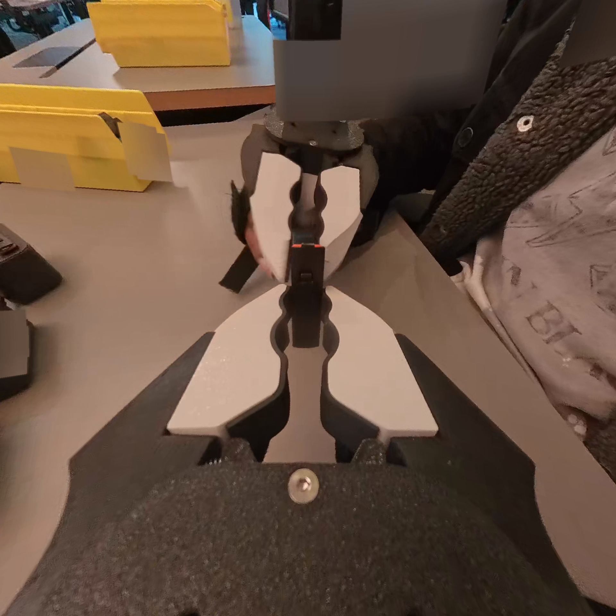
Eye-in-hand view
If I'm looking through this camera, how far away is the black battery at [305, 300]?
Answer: 4.9 in
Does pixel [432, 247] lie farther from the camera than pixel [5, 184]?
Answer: no
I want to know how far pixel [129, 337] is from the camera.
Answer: 9.6 in
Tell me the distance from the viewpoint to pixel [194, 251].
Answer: 12.6 in
